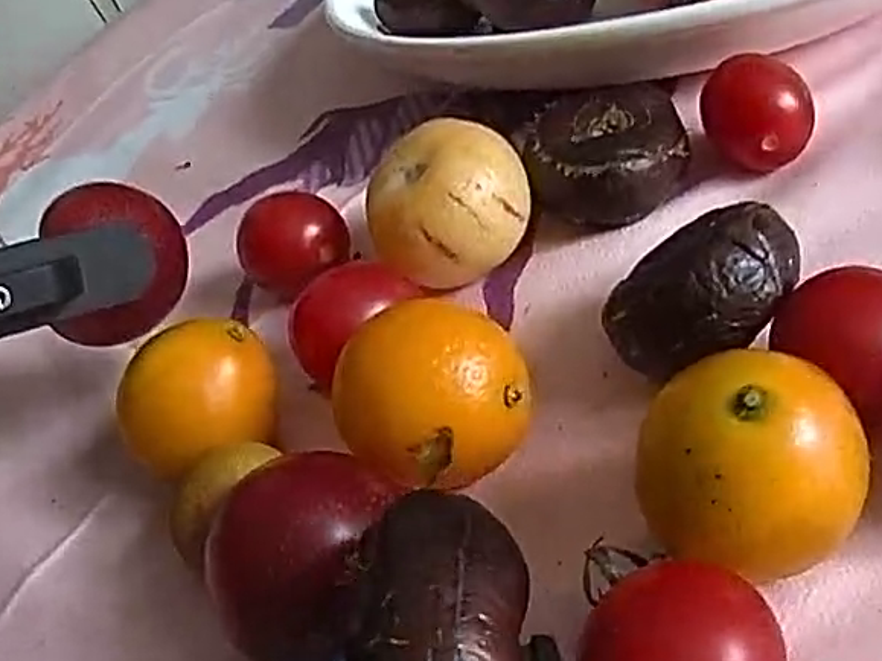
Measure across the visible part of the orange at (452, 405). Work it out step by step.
True size ≈ 3.7 cm
Endpoints: (349, 343), (517, 445)
Size in the image = sqrt((517 - 349)^2 + (445 - 343)^2) = 197 px
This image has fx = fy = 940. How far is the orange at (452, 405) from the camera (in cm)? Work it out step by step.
Distance from the camera = focal length * true size / size in the image = 940 * 3.7 / 197 = 17.7 cm
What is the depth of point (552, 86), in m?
0.259
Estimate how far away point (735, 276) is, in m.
0.155
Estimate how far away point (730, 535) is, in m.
0.128
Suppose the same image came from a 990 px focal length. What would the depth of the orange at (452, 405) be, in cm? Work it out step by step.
Distance from the camera = focal length * true size / size in the image = 990 * 3.7 / 197 = 18.6 cm
